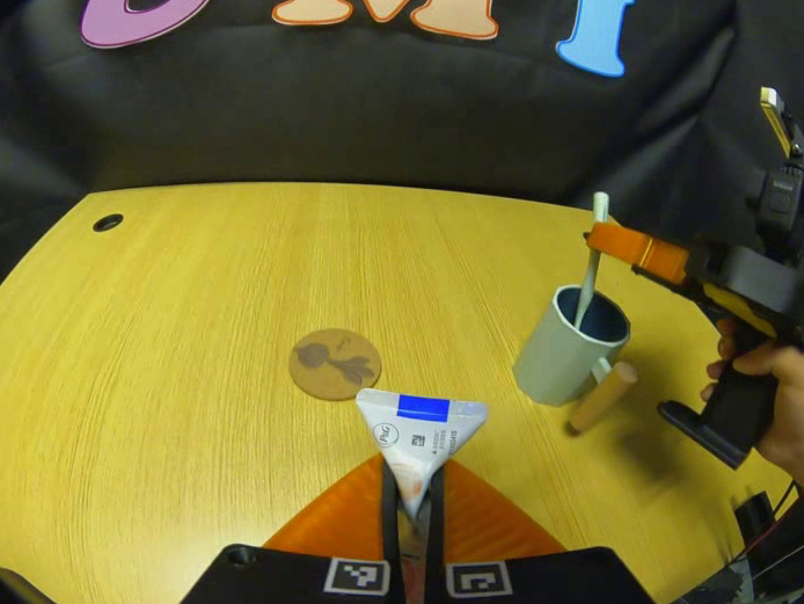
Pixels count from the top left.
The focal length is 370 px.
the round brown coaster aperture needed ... 8.2 cm
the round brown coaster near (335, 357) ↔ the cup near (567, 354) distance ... 19.9 cm
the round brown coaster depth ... 32.5 cm
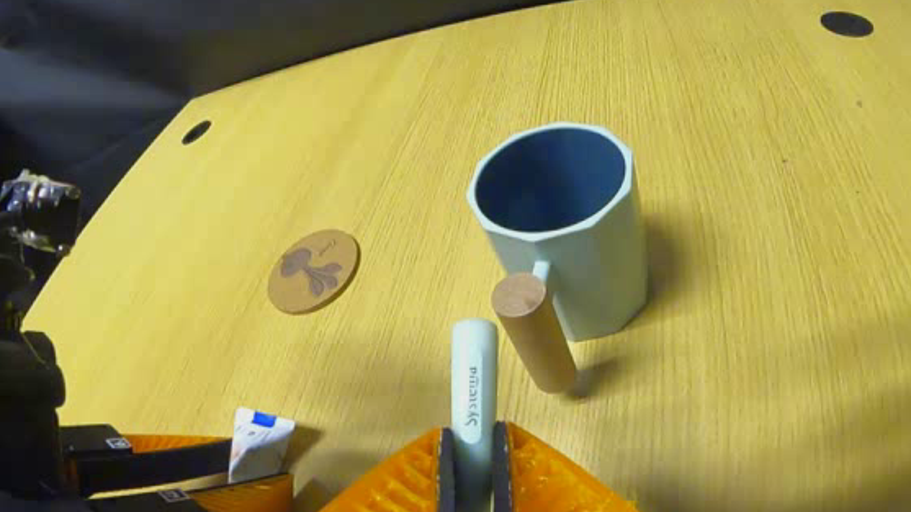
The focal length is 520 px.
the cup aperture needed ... 6.8 cm
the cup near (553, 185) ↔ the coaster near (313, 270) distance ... 21.4 cm
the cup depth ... 28.4 cm
